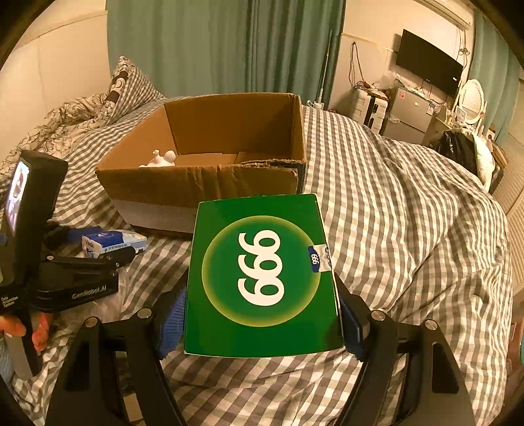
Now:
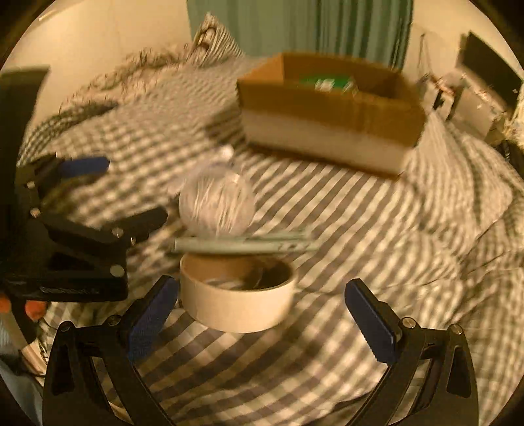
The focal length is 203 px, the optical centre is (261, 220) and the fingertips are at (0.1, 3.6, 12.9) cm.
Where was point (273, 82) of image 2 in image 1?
[123, 168]
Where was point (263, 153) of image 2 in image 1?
[144, 234]
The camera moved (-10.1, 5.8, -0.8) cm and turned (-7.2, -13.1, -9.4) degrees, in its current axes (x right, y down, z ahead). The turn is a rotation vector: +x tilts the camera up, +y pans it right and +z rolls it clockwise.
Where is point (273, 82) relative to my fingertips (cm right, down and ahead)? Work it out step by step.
In image 1: (123, 168)
Lens distortion: too large to triangulate
Depth by eye: about 17.6 cm
Right of the camera: about 1.2 cm
Down from the camera: about -14.3 cm
From the fingertips = (right, down, depth) - fingertips = (1.2, -14.3, 17.6) - (0.1, 3.6, 12.9) = (1.1, -17.9, 4.7) cm
Between the fingers? no
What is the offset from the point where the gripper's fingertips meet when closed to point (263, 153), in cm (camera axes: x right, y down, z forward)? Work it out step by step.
In image 1: (144, 234)
Lens distortion: too large to triangulate
Depth by eye: about 27.3 cm
Right of the camera: about 0.2 cm
Down from the camera: about -9.3 cm
From the fingertips = (right, down, depth) - fingertips = (0.2, -9.3, 27.3) - (0.1, 3.6, 12.9) = (0.1, -12.9, 14.4) cm
Between the fingers? no
